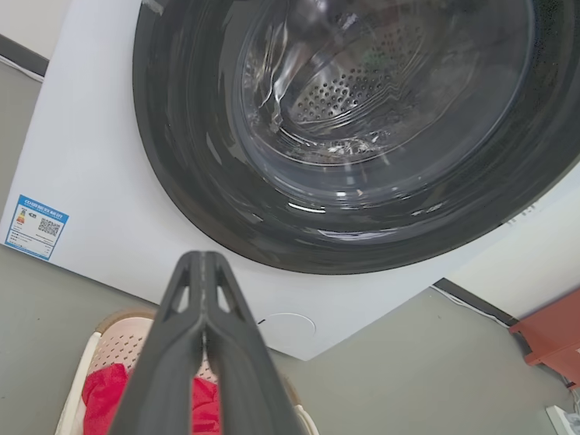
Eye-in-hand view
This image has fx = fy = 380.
### Is the spot at column 19, row 80 located more distant from the camera compared to the spot at column 378, row 123?
yes

### what is distance of the spot at column 402, row 425 to the camera
Report lengths in inches.
34.9

### Can you estimate how far the spot at column 307, row 156 is from the spot at column 19, row 80, in inches?
30.9

### Pick the nearer of the spot at column 61, row 78 and the spot at column 290, row 180.
spot at column 61, row 78

